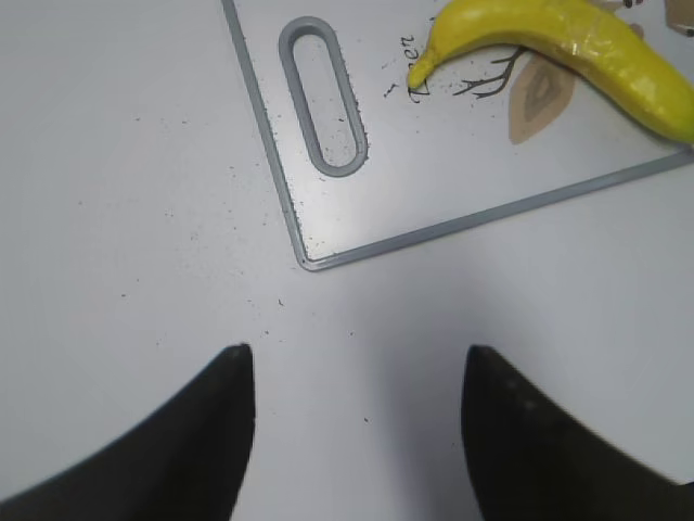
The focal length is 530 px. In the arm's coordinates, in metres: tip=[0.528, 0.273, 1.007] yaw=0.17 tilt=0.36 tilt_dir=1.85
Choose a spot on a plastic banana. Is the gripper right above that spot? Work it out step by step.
Plastic banana: at (579, 35)
Where the gripper would land: (369, 293)
Gap right in the picture ≈ 0.123 m
Gap up in the picture ≈ 0.157 m
Picture right, in the arm's axes = (cos(yaw), sin(yaw)) = (cos(0.17), sin(0.17)) = (0.986, 0.169)
Picture up, in the arm's axes = (-sin(yaw), cos(yaw)) = (-0.169, 0.986)
Move = gap right × picture right + gap up × picture up = 0.123 × (0.986, 0.169) + 0.157 × (-0.169, 0.986) = (0.095, 0.176) m
New position = tip + move = (0.528, 0.273) + (0.095, 0.176) = (0.623, 0.449) m
Distance to move = √(0.095² + 0.176²) = 0.200 m
Lined up (within 0.02 m)? 0.200 ≥ 0.02, so no
